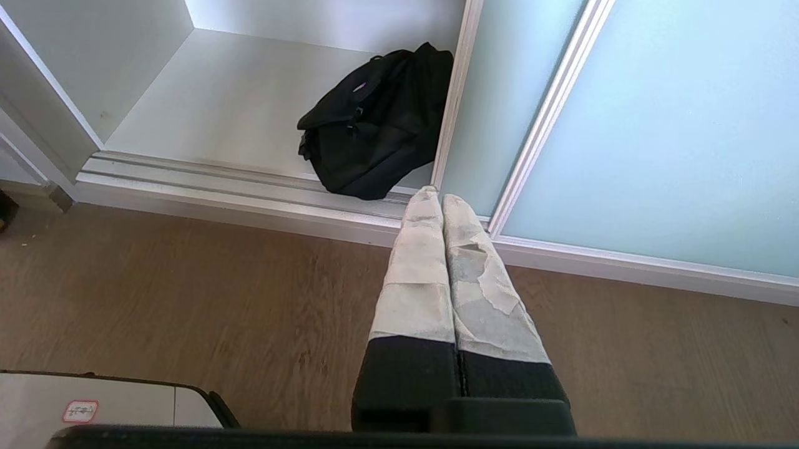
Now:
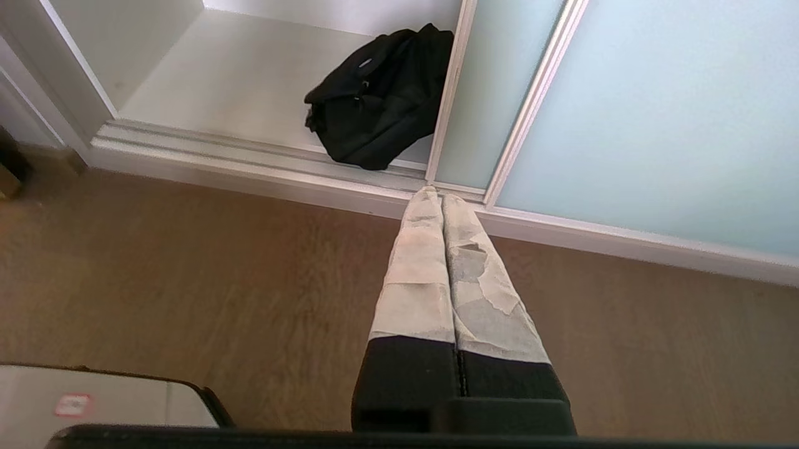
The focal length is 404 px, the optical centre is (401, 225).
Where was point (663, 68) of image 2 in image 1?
[683, 96]
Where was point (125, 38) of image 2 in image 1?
[109, 67]
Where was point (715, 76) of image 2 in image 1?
[740, 102]
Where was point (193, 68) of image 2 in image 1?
[183, 94]
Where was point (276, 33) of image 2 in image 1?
[268, 53]
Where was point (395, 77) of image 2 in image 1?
[391, 103]
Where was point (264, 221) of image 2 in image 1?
[259, 255]
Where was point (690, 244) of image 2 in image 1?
[709, 270]
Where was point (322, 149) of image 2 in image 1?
[317, 179]
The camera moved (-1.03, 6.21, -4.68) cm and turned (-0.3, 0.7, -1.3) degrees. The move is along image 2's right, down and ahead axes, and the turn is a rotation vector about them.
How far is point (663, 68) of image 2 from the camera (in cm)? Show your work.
Same point in image 1: (683, 96)
Lens distortion: small
Without the rotation = (683, 96) rotated by (0.3, -0.7, 1.3) degrees = (679, 101)
Disparity in y = 101 − 68 = 33 px
Pixels from centre = 101 − 225 = -124 px
Depth = (focal length × move down − pixels from centre × move ahead) / disparity = (404 × 6.21 − (-124) × (-4.68)) / 33 = (2508.84 − 580.32) / 33 = 1928.52 / 33 = 58.4 cm
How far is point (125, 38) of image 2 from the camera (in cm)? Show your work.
Same point in image 1: (109, 67)
Lens distortion: small
Without the rotation = (109, 67) rotated by (0.3, -0.7, 1.3) degrees = (105, 56)
Disparity in x = 105 − 125 = -20 px
Pixels from centre = 105 − 401 = -296 px
Depth = (focal length × move right − pixels from centre × move ahead) / disparity = (404 × (-1.03) − (-296) × (-4.68)) / (-20) = (-416.12 − 1385.28) / (-20) = -1801.4 / (-20) = 90.1 cm
